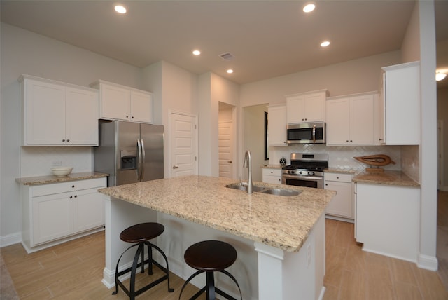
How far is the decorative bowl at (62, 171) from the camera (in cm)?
290.6
